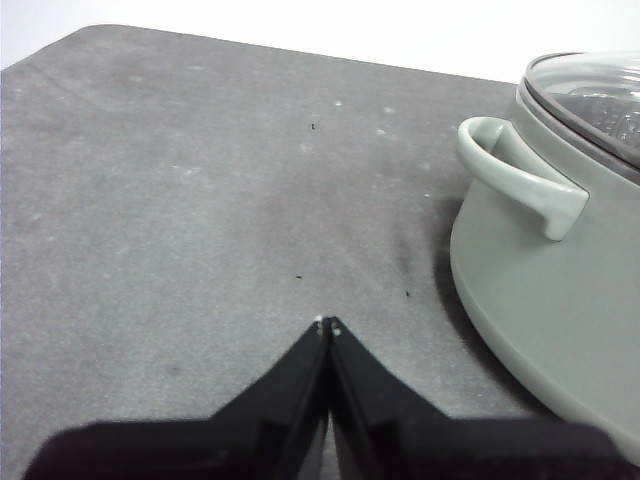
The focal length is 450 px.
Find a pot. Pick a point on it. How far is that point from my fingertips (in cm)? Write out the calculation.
Where the fingertips would meet: pixel (327, 332), depth ≈ 13.3 cm
Pot: pixel (545, 249), depth ≈ 19.6 cm
Forward = object depth - fingertip depth = 19.6 - 13.3 = 6.3 cm
Right of the fingertips ≈ 9.4 cm
Down from the fingertips ≈ -2.3 cm
Straight-line distance = √(forward² + right² + down²) = √(6.3² + 9.4² + (-2.3)²) = 11.5 cm
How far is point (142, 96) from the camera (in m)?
0.484
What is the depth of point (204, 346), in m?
0.241
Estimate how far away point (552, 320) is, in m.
0.200
